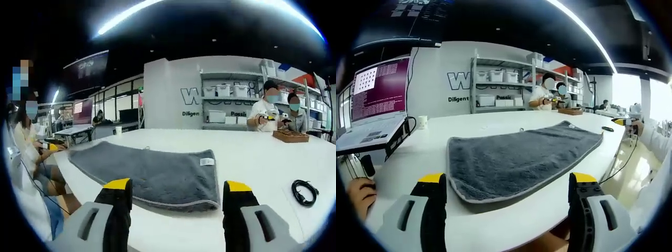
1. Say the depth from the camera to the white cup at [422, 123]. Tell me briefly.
Around 22.6in.
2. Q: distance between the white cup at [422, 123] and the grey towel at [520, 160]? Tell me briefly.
Around 25.8in.
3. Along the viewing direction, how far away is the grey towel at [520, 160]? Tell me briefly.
11.8in, roughly.
